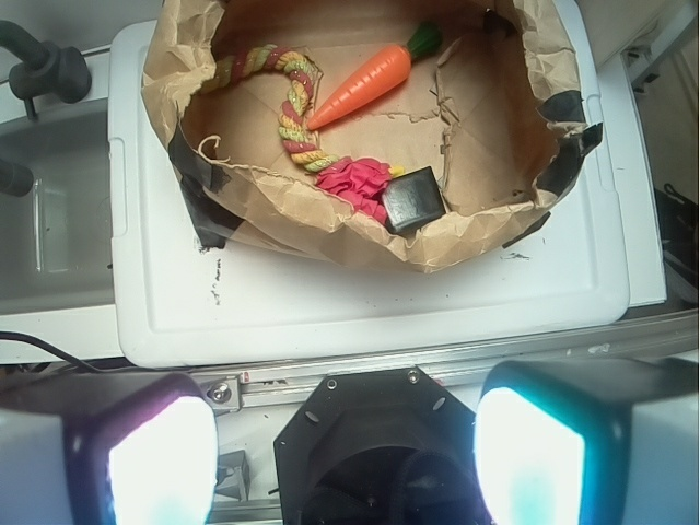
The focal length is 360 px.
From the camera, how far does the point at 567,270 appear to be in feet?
0.91

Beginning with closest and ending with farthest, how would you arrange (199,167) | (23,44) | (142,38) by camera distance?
1. (199,167)
2. (23,44)
3. (142,38)

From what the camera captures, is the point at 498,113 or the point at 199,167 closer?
the point at 199,167

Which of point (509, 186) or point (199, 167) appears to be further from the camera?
point (509, 186)

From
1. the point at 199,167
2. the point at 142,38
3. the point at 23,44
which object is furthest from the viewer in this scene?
the point at 142,38

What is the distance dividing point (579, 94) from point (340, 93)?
0.529 ft

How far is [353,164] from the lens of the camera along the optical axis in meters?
0.25

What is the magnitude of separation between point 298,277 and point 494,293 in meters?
0.15

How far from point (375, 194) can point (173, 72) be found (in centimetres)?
14.6

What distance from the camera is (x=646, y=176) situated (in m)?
0.28

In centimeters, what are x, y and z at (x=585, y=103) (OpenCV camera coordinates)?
(21.2, -13.8, 28.4)

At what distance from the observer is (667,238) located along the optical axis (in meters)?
0.28

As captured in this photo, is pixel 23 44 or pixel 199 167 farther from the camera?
pixel 23 44

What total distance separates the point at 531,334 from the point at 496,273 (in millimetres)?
54

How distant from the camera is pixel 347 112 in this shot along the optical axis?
28.0cm

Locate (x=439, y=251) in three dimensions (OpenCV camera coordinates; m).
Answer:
(0.053, -0.009, 0.179)

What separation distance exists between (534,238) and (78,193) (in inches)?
14.96

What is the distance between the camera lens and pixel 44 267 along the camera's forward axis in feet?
0.96

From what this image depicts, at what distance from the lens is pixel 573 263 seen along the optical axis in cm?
27.6

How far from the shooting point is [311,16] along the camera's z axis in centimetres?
28.5

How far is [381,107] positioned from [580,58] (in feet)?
0.59

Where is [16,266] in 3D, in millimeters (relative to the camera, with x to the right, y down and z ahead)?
(-277, -2, 294)

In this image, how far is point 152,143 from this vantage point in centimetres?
29.0
